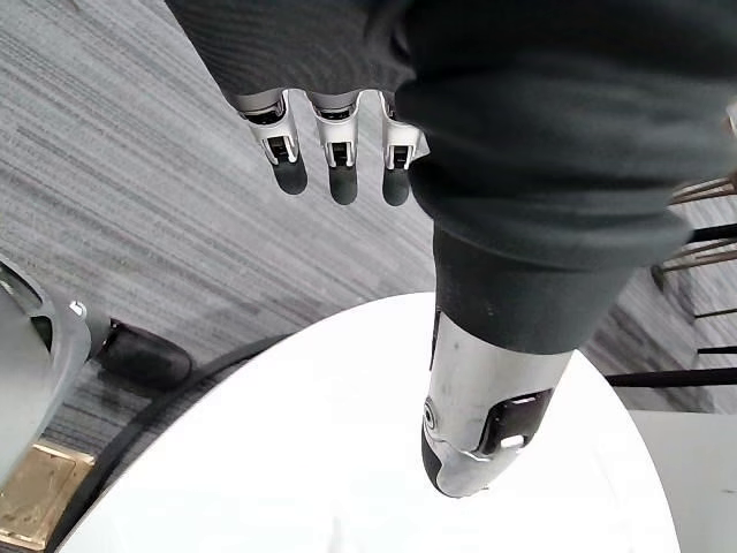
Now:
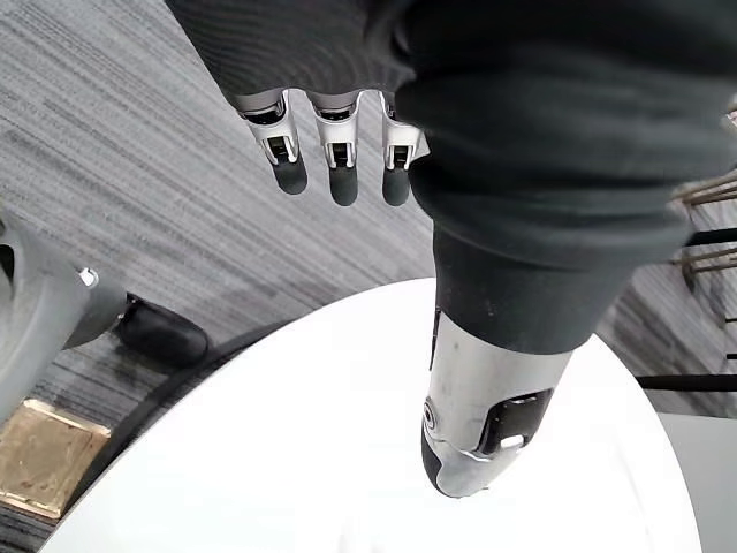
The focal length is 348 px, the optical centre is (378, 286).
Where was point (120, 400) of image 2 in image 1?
[103, 426]
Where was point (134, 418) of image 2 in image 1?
[117, 445]
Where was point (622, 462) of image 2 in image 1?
[598, 460]
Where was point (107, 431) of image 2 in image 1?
[90, 459]
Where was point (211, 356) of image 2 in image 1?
[194, 377]
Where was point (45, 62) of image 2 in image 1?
[18, 89]
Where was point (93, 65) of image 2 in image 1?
[68, 90]
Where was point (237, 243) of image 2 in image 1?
[219, 263]
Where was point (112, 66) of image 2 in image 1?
[87, 91]
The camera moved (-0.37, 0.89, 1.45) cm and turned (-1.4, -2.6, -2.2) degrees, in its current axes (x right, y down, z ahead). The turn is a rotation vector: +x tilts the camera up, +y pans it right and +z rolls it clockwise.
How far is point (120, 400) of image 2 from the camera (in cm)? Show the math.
In image 1: (103, 426)
Lens distortion: small
Without the rotation = (103, 426) rotated by (1.4, 2.6, 2.2) degrees = (125, 402)
Shift in x = 125 - 120 = 5 px, too small to triangulate
Estimated depth ≈ 50.6 cm
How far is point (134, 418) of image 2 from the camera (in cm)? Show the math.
In image 1: (117, 445)
Lens distortion: small
Without the rotation = (117, 445) rotated by (1.4, 2.6, 2.2) degrees = (138, 421)
Shift in x = 138 - 134 = 4 px, too small to triangulate
Estimated depth ≈ 51.0 cm
